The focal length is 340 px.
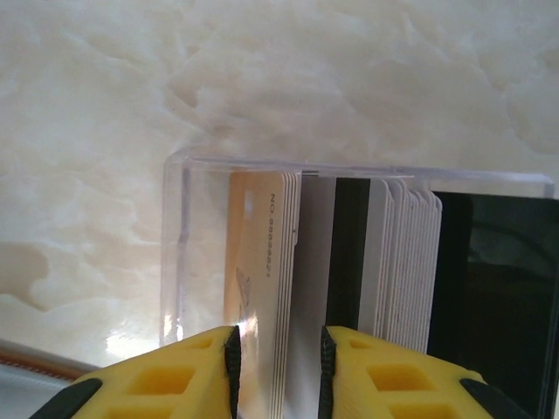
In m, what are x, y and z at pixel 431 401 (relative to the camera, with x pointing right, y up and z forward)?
(0.025, -0.032, 0.057)

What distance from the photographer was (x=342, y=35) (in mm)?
144

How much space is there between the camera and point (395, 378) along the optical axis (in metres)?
0.071

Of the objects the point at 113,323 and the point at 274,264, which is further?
the point at 113,323

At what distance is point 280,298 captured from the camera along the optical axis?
0.091 meters

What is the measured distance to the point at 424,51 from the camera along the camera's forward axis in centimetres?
14.6

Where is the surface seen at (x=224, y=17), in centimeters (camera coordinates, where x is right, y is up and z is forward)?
(-2.3, 8.1, 14.1)

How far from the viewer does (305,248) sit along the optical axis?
10.1 centimetres

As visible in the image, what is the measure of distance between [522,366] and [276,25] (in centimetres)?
14.9

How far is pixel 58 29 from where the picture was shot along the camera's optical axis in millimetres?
139

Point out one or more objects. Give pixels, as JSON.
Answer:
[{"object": "clear plastic case", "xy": [179, 262]}]

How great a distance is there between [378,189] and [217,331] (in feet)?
0.177

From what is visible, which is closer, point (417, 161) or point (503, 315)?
point (503, 315)

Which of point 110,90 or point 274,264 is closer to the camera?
point 274,264

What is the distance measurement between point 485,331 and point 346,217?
0.174 ft

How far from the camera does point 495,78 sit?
0.488ft

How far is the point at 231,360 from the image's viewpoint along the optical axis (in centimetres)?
8.4

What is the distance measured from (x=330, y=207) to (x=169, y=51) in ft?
0.328
